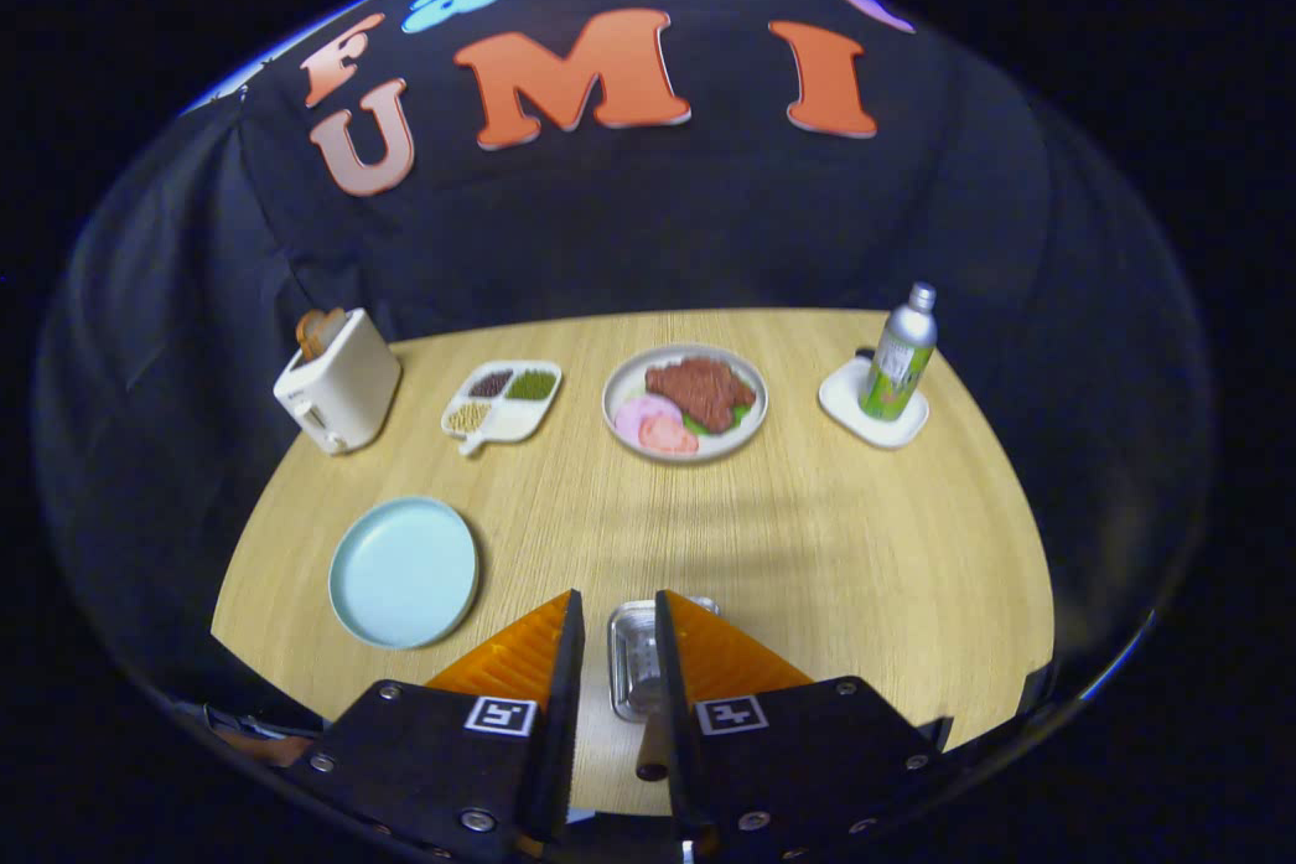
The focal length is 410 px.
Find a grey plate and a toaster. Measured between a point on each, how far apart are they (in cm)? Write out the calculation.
Grey plate: at (685, 402), depth ≈ 47.5 cm
Toaster: at (338, 382), depth ≈ 47.7 cm
Offset across the image ≈ 48.2 cm
Depth offset = 47.7 − 47.5 = 0.2 cm
Distance = √(offset across the image² + depth offset²) = √(48.2² + 0.2²) = 48.2 cm
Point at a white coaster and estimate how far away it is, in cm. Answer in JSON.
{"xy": [853, 405], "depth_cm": 45.3}
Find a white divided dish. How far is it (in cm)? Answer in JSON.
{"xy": [502, 402], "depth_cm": 55.3}
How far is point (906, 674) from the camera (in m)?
0.223
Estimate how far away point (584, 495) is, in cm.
43.2
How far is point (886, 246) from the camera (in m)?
0.534
